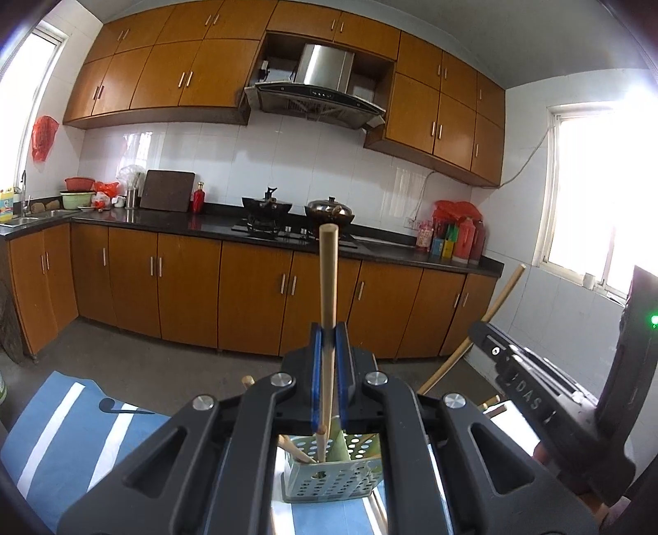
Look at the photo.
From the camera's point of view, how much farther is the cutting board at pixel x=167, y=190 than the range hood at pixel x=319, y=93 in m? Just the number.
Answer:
0.31
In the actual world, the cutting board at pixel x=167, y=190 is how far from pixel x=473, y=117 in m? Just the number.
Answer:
2.39
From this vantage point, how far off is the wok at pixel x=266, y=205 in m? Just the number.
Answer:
1.35
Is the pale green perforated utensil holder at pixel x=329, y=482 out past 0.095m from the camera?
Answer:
Yep
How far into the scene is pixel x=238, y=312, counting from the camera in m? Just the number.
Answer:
1.35
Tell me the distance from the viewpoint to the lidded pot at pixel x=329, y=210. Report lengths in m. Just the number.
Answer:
1.49
